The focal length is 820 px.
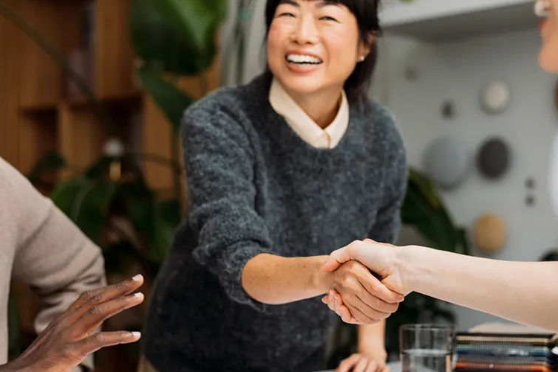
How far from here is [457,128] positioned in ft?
9.33

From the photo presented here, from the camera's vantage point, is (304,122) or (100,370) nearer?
(304,122)

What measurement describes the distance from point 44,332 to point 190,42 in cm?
173

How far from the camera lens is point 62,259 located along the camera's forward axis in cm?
168

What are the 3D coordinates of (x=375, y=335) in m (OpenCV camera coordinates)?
(0.20, 0.31, 1.69)

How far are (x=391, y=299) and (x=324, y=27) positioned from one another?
2.03ft

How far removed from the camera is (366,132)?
1.77 m

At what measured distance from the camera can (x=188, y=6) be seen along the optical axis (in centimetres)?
277

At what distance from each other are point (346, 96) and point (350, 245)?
58 cm

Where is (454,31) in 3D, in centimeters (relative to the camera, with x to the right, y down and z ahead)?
(59, -52, 275)

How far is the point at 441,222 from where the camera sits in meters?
2.58

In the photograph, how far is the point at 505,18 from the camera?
8.36ft

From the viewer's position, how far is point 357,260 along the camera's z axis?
132 centimetres

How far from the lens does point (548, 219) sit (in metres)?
2.61

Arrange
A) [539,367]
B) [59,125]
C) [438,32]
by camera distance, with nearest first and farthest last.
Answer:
[539,367], [438,32], [59,125]

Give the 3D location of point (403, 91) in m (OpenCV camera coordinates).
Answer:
(0.46, -0.34, 3.00)

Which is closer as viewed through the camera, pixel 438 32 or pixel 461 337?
pixel 461 337

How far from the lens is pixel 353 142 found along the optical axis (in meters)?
1.73

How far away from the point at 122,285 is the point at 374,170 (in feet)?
2.33

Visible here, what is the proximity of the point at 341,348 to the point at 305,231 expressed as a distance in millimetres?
1266

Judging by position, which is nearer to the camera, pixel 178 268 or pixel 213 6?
pixel 178 268

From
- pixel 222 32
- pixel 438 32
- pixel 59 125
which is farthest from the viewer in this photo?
pixel 59 125

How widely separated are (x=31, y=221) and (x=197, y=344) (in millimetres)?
414
